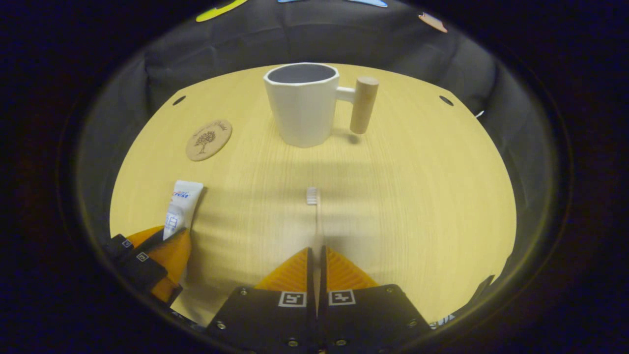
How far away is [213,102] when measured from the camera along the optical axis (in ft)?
0.916

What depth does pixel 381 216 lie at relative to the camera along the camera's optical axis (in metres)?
0.172

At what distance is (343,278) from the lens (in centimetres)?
9.5

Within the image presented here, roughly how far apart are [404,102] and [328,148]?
0.243m

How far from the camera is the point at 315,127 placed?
179 millimetres

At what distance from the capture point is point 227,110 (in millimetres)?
257

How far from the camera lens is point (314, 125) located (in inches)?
6.95

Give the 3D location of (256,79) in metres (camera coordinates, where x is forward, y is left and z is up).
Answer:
(0.312, 0.145, 0.341)

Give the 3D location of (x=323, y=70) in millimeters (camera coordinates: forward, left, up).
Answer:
(138, -14, 161)

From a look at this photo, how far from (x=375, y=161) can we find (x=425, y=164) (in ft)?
0.282

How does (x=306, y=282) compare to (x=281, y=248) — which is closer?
(x=306, y=282)

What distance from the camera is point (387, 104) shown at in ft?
0.825

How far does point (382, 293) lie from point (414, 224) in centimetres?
13.2

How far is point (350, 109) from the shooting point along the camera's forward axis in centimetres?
24.4

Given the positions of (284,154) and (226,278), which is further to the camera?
(284,154)

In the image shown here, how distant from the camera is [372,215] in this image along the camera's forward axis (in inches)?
6.81

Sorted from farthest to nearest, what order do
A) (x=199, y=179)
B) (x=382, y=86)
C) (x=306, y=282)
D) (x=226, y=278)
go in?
(x=382, y=86)
(x=199, y=179)
(x=226, y=278)
(x=306, y=282)

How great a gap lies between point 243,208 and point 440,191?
268 mm

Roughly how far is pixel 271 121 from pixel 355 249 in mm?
243

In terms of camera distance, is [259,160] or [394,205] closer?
[394,205]

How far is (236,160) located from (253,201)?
78mm

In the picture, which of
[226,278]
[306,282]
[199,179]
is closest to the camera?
[306,282]

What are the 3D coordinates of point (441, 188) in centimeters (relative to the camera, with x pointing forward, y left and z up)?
(18.1, -19.1, 0.6)
